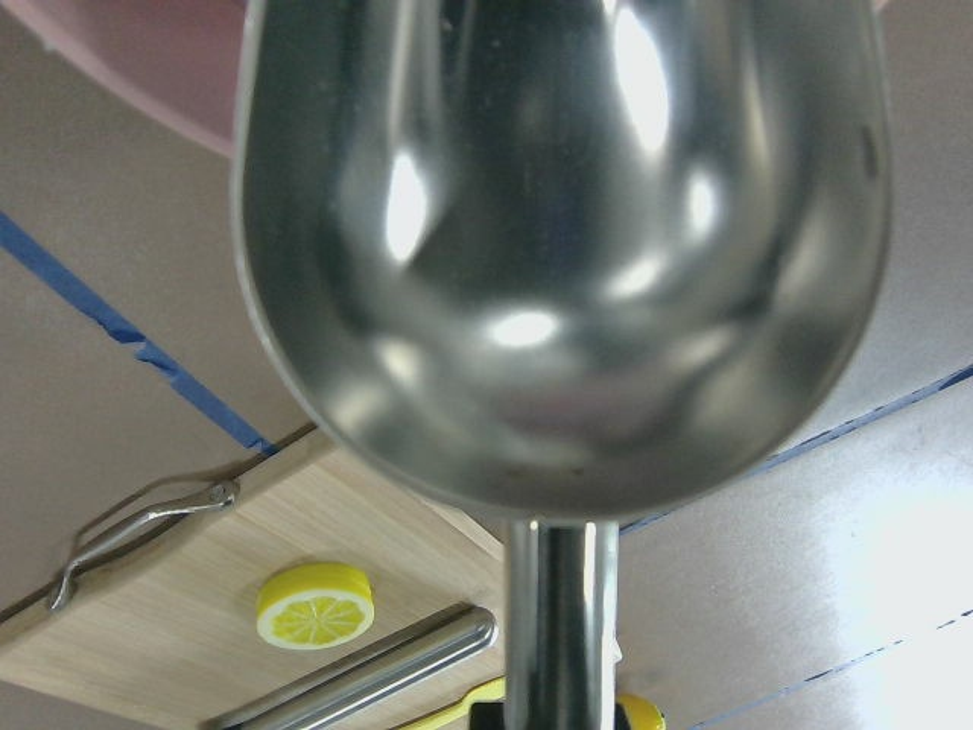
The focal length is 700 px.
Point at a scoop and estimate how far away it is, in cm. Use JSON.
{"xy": [563, 244], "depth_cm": 12.7}
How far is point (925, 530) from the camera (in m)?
0.527
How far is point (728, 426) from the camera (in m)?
0.118
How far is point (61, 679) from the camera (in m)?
0.373
